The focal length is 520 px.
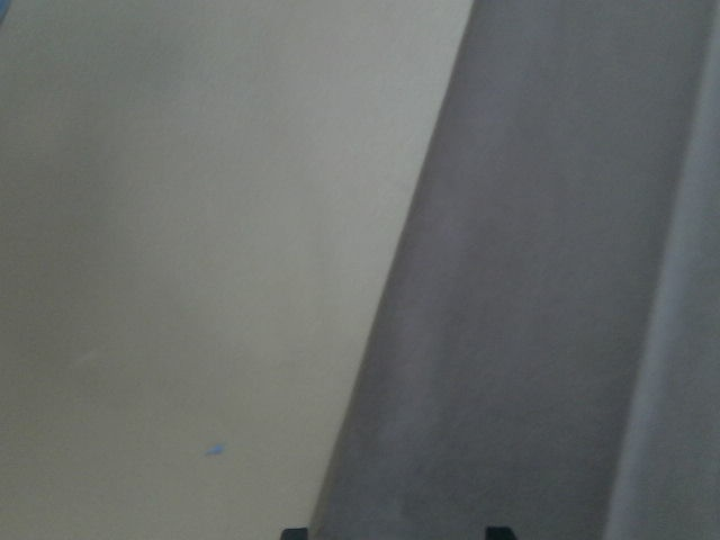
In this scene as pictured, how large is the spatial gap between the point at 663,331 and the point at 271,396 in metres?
0.155

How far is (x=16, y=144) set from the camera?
18.0cm

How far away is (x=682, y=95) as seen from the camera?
0.726 ft

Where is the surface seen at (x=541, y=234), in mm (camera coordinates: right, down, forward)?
(71, -15, 205)

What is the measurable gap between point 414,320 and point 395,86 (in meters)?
0.091

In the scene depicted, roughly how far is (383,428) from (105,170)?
0.134 m

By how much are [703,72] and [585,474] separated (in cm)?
17.6

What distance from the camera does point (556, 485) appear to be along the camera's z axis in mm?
195

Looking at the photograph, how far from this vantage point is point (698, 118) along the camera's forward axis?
0.221 meters

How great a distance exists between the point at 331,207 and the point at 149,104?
0.075m

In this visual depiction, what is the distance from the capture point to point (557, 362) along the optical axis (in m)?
0.200

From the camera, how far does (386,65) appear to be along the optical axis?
0.203m

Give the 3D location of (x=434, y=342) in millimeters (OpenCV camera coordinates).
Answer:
(28, 26, 194)

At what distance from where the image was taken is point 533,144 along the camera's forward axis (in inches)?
8.22

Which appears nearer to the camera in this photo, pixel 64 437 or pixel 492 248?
pixel 64 437

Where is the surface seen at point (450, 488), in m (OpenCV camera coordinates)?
(0.032, 0.078, 0.189)

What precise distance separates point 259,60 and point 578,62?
0.130m

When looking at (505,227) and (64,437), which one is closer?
(64,437)

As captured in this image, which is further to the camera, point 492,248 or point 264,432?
point 492,248

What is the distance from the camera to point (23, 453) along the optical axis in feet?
0.556

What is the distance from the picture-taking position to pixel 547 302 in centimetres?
20.3
